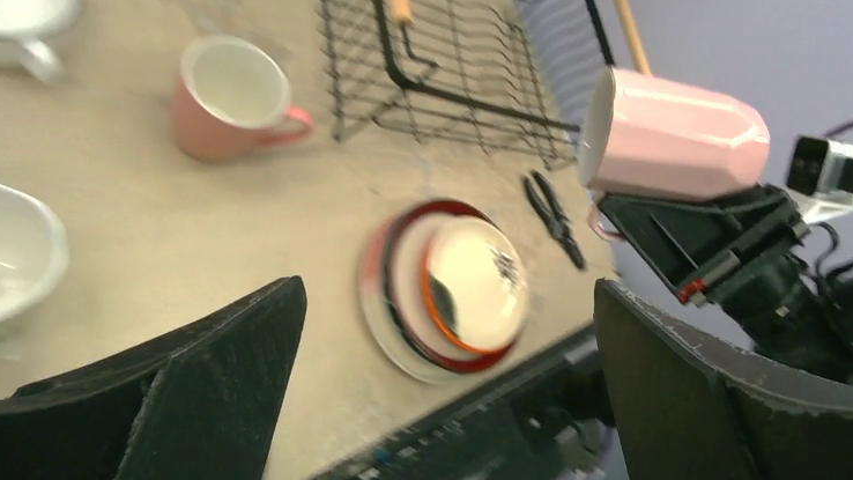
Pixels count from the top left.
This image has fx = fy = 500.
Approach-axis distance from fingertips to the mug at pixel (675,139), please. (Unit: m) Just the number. 0.159
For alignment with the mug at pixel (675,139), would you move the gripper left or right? right
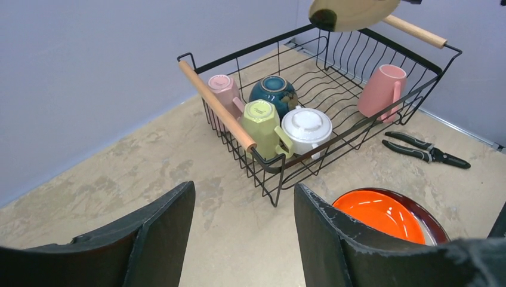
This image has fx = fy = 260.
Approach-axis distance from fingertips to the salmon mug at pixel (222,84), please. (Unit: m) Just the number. 0.375
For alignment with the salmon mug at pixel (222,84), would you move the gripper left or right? left
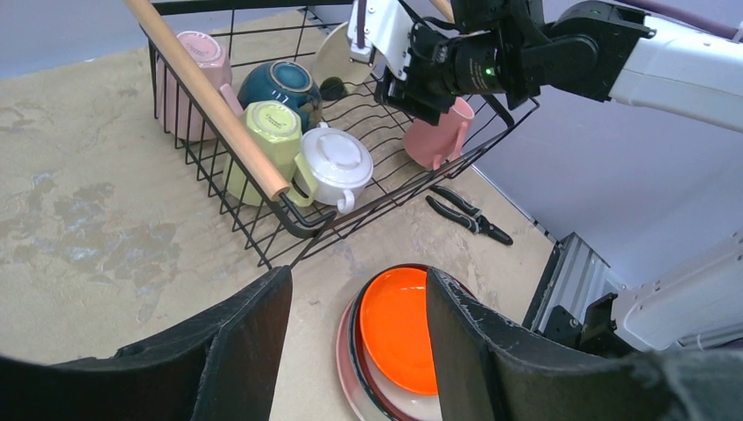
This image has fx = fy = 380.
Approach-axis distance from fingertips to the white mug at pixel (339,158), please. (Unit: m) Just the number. 0.302
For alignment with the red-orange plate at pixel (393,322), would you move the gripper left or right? right
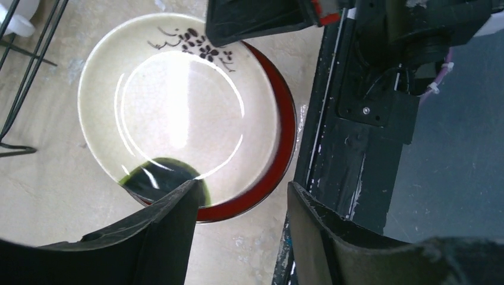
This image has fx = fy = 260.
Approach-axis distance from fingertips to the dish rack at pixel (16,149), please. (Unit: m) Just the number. 0.108
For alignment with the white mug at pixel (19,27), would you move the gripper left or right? left
